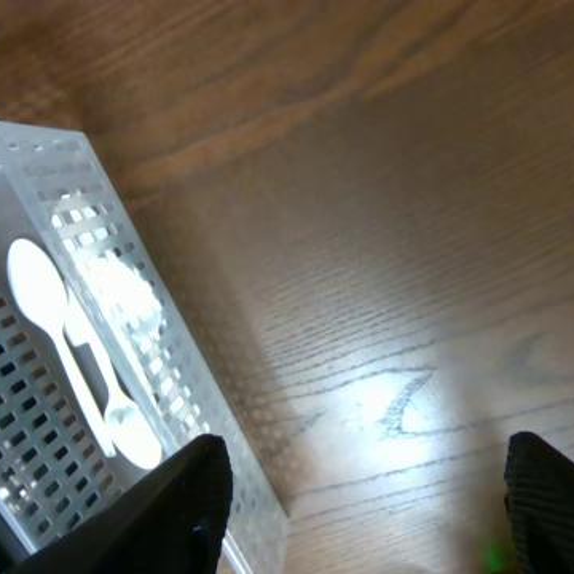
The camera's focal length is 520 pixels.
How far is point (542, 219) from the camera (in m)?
0.320
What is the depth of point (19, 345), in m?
0.352
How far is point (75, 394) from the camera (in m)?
0.371
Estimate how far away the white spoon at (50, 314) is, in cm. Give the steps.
Real size ≈ 14.3 cm
Edge pixels: (14, 241), (106, 425)
Apparent size = sqrt((106 - 14)^2 + (425 - 241)^2) = 206 px
Distance from the camera = focal length * real size / apparent size = 520 * 14.3 / 206 = 36.1 cm
